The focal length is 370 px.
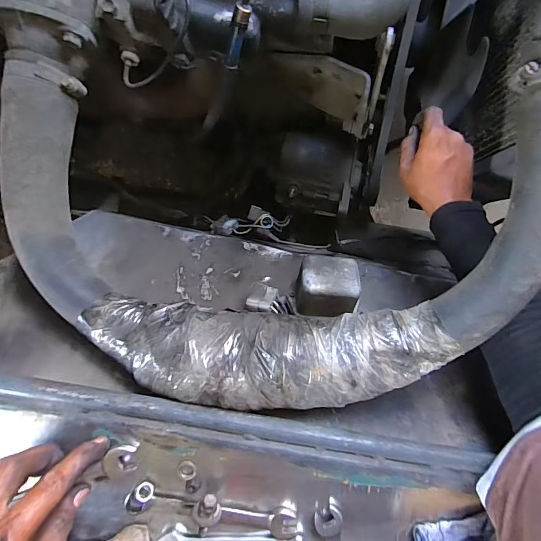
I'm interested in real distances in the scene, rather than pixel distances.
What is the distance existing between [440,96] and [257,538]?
0.563 metres

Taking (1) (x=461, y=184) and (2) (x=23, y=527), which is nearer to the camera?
(2) (x=23, y=527)

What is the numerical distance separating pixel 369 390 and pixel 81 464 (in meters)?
0.234

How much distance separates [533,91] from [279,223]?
355 mm

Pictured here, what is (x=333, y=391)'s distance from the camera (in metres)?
0.322

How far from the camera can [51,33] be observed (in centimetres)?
35.1

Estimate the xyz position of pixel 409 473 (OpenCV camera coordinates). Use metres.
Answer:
(0.124, 0.177, 0.326)

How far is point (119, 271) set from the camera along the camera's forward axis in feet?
1.553

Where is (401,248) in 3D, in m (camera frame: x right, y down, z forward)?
(0.224, -0.039, 0.604)

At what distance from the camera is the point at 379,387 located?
32.0 cm

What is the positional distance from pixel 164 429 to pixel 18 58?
0.351 meters

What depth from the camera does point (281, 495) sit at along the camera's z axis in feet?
1.182

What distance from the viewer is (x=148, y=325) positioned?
35.8 cm

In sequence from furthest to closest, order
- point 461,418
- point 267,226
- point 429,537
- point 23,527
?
point 267,226, point 461,418, point 429,537, point 23,527

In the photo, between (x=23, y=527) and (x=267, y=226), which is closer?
(x=23, y=527)

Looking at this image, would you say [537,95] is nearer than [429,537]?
Yes

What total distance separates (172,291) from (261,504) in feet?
0.789

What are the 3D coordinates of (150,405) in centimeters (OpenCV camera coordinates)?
(-9.9, 11.4, 34.5)

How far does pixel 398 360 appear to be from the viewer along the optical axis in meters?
0.307

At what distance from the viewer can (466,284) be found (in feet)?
0.955

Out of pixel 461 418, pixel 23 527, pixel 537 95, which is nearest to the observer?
pixel 537 95

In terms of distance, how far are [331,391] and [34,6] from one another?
419mm

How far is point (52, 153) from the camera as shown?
1.262 ft
